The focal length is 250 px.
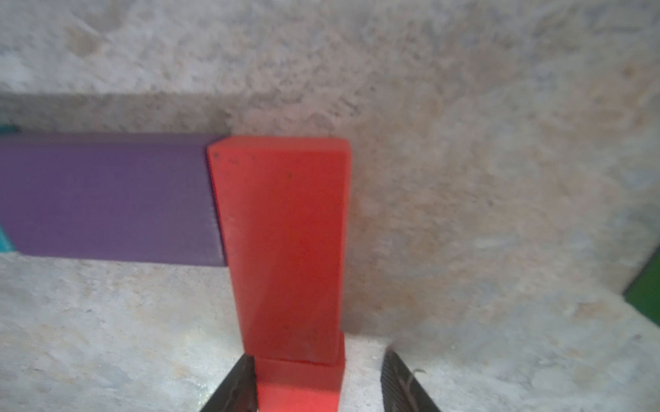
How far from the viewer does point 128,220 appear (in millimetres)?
58

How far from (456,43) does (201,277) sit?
96mm

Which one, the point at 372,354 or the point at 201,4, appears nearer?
the point at 201,4

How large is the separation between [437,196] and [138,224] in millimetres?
78

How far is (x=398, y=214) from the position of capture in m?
0.073

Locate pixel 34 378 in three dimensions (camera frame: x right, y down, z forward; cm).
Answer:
(-15.9, 8.6, 11.9)

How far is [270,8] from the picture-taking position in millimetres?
56

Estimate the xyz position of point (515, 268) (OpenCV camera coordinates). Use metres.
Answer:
(0.056, 0.018, 0.077)

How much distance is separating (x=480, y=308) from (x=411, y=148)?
58 mm

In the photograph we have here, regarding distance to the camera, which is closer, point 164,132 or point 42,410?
point 164,132

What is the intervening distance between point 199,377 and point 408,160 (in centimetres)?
12.5

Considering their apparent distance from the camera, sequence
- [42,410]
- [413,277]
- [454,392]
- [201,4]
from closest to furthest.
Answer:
[201,4] < [413,277] < [454,392] < [42,410]

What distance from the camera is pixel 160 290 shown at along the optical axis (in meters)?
0.087

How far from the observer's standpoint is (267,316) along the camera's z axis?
0.069m

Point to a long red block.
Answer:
[286, 249]

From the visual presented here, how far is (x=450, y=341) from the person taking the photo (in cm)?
9.1

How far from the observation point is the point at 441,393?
10.2 cm

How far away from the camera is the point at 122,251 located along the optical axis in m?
0.063
